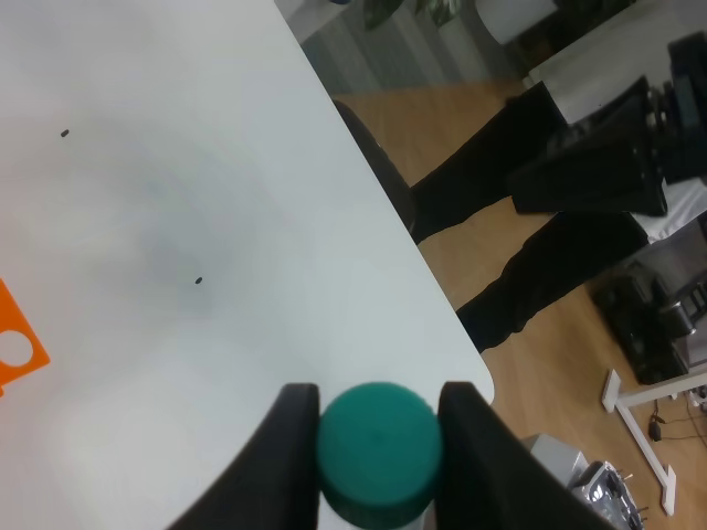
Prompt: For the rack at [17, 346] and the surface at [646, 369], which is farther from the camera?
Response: The surface at [646, 369].

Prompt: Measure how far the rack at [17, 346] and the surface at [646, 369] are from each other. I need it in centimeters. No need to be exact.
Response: Around 358 centimeters.

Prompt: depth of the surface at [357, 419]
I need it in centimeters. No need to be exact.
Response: Around 11 centimeters.

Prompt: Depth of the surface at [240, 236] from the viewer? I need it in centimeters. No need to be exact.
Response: Around 51 centimeters.

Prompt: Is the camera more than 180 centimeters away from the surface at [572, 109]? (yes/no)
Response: No.

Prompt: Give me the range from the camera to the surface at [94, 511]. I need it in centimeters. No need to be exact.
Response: Around 34 centimeters.

